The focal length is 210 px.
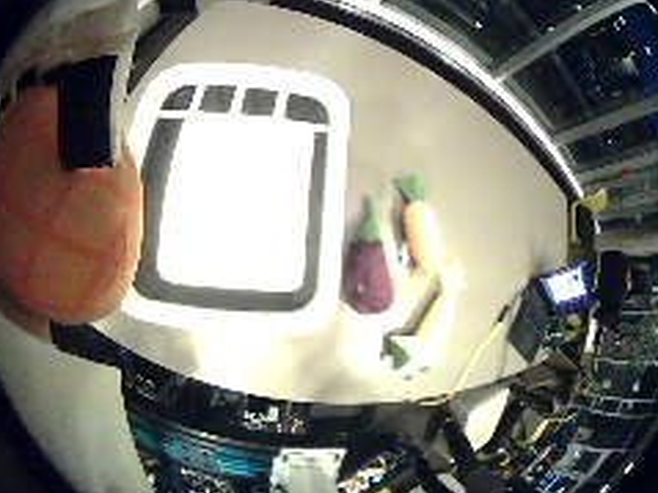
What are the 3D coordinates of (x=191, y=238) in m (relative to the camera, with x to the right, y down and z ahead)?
(-0.232, -0.009, 0.313)

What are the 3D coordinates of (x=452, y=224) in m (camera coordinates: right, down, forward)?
(0.312, -0.050, 0.468)

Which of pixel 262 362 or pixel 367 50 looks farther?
pixel 367 50

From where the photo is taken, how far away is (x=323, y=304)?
266 mm

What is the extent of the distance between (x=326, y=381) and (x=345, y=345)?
0.088 meters

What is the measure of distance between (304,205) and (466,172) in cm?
46.9

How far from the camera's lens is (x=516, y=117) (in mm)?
1264

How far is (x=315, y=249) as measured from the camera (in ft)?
0.996

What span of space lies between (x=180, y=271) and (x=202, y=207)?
114 mm

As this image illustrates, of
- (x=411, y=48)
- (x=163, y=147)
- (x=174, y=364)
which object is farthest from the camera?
(x=411, y=48)

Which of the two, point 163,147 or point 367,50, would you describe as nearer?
point 163,147

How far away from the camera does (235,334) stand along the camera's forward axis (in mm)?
352

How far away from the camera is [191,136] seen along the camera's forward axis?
11.97 inches

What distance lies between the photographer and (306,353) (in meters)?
0.381

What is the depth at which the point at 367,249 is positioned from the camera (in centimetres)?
34.4

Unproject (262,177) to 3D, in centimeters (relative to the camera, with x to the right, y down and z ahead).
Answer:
(-11.7, -11.8, 34.2)

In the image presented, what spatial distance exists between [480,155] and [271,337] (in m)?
0.741

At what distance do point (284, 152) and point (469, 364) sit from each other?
72.7 cm

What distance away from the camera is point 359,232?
1.340 ft

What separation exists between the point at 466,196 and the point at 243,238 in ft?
1.809

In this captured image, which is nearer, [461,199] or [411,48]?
[461,199]

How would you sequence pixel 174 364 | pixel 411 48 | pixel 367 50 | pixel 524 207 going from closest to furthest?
1. pixel 174 364
2. pixel 367 50
3. pixel 524 207
4. pixel 411 48

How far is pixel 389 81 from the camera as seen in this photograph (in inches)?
16.78
